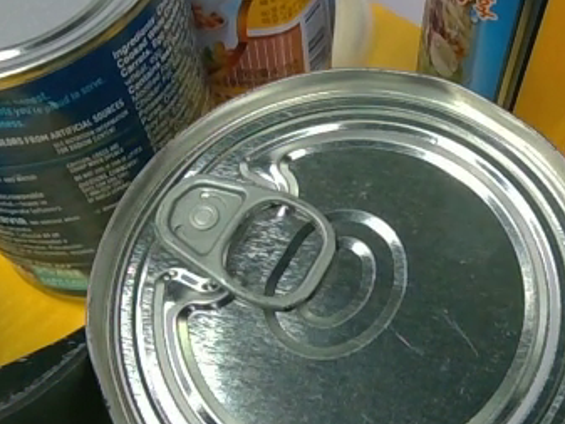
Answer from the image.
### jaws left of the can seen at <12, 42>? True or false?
false

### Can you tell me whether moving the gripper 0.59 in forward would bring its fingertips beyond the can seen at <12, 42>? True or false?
false

